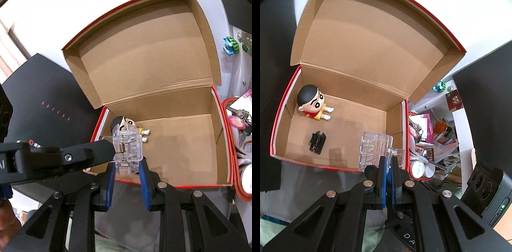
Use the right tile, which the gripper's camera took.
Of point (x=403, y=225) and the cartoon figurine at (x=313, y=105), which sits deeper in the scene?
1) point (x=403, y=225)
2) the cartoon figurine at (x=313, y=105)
2) the cartoon figurine at (x=313, y=105)
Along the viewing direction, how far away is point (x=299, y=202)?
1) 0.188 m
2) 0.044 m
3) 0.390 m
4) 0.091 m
1) 0.188 m
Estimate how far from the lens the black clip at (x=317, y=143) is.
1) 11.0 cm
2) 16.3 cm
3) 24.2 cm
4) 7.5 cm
3) 24.2 cm
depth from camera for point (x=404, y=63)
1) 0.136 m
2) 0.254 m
2) 0.254 m
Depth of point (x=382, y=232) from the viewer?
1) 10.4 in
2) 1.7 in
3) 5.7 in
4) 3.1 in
1) 10.4 in
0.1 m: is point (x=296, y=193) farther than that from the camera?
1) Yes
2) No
1) Yes
